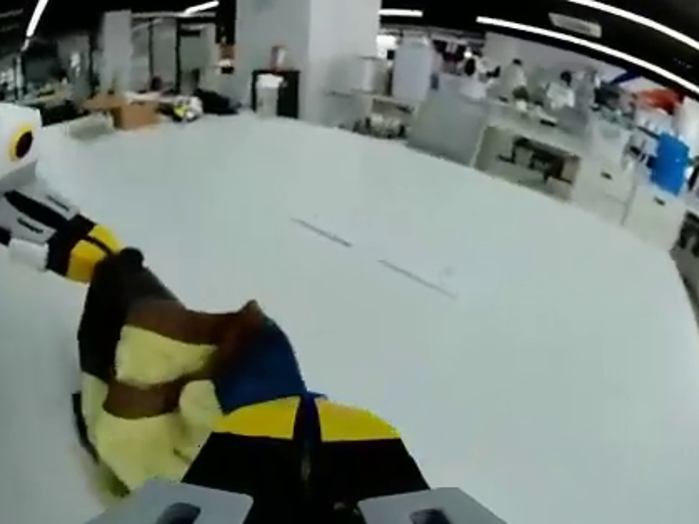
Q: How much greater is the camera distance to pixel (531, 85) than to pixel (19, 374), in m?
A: approx. 4.477 m
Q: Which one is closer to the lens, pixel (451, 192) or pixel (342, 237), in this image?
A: pixel (342, 237)
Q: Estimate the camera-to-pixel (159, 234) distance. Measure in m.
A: approx. 0.472 m
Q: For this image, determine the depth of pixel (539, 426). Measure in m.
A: approx. 0.274 m
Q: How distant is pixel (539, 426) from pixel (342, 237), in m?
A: approx. 0.370 m
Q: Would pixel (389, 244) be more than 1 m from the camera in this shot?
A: nope
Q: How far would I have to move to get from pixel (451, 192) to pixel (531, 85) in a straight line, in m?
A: approx. 5.500 m
